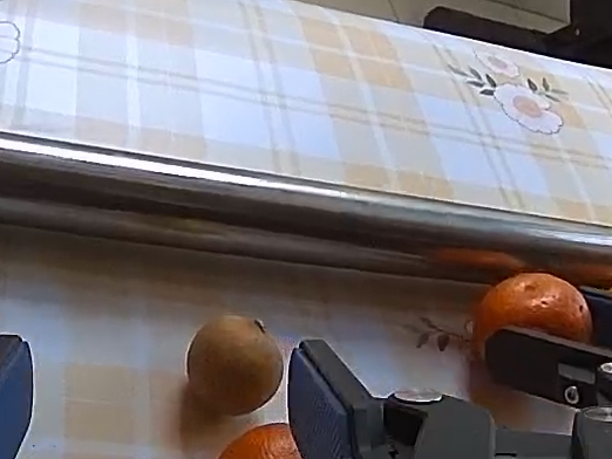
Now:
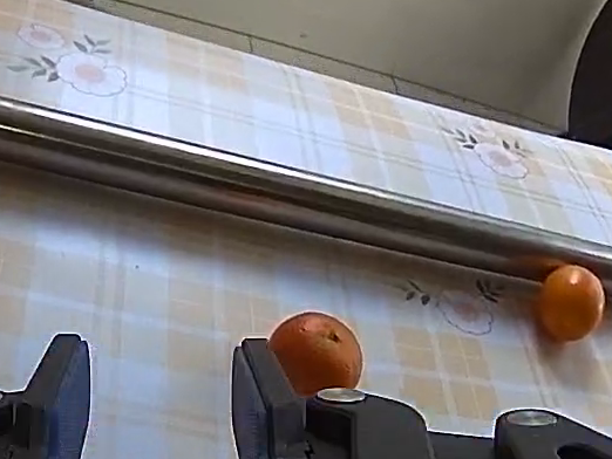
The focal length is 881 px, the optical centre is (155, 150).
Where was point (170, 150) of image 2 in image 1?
[64, 164]
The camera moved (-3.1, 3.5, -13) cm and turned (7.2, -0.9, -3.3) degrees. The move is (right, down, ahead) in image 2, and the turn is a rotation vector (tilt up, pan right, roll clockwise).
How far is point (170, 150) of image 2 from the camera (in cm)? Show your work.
Same point in image 1: (64, 164)
Lens distortion: small
With the camera's turn undone = (64, 164) rotated by (-7.2, 0.9, 3.3) degrees = (73, 270)
Disparity in y = 270 - 150 = 120 px
Pixels from centre = 270 - 150 = 120 px
Depth = (focal length * move down - pixels from centre * move ahead) / disparity = (881 * 3.5 - 120 * (-13)) / 120 = (3083.5 - (-1560)) / 120 = 4643.5 / 120 = 38.7 cm
